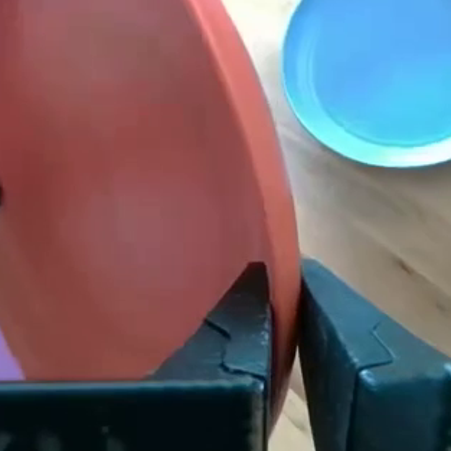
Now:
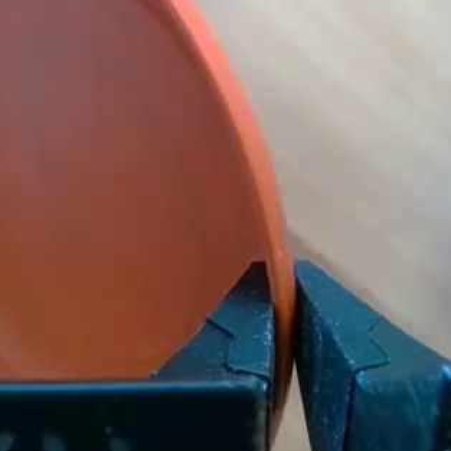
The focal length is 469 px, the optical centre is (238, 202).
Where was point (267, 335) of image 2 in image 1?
on the gripper
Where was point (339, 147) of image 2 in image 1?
out of view
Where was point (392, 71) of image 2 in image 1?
out of view
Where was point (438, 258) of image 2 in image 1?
out of view
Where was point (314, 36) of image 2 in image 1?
out of view
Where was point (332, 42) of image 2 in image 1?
out of view
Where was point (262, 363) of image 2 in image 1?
on the gripper
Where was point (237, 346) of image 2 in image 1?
on the gripper
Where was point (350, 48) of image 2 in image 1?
out of view
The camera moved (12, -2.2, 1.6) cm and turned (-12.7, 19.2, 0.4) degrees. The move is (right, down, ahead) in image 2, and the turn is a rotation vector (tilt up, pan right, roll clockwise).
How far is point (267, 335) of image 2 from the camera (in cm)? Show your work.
In image 1: it moves with the camera, so can't triangulate
Depth ≈ 6.9 cm
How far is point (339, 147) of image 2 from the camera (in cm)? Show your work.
In image 1: out of view, so can't triangulate
Depth ≈ 20.3 cm
